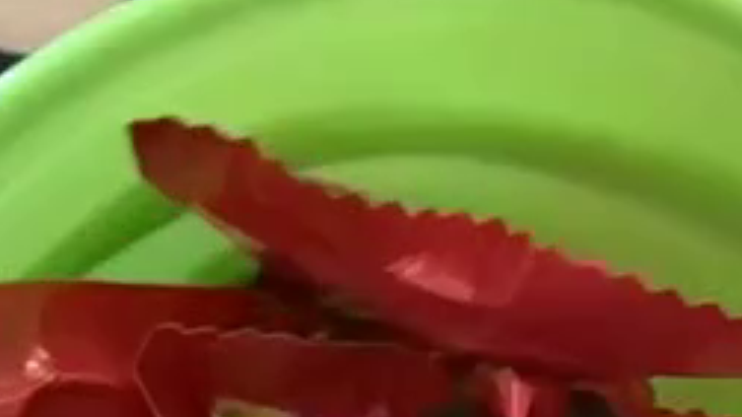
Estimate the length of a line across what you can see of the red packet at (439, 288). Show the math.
Real size ≈ 1.3 cm
Edge pixels: (423, 339), (463, 218)
Size in pixels = √((463 − 423)² + (339 − 218)²) = 127 px
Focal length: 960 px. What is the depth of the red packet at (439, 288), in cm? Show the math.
Distance = focal length × real size ÷ size in pixels = 960 × 1.3 ÷ 127 = 9.8 cm
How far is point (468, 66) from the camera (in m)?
0.11
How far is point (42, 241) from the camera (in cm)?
9.4
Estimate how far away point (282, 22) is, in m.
0.09
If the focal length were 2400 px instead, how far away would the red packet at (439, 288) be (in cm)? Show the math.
Distance = focal length × real size ÷ size in pixels = 2400 × 1.3 ÷ 127 = 24.6 cm
